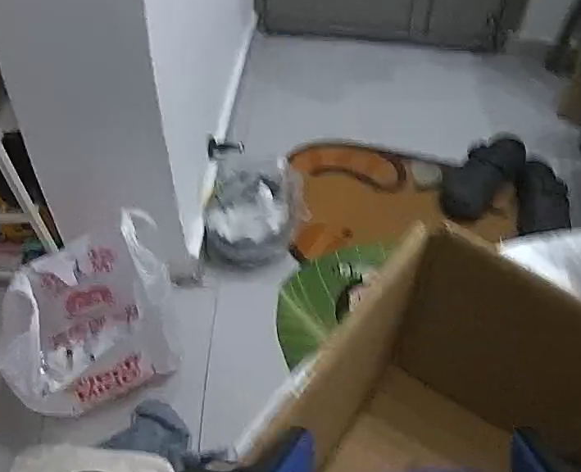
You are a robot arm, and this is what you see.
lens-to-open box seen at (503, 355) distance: 227mm.
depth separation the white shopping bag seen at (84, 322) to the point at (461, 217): 375mm.
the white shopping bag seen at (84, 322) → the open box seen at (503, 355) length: 810mm.
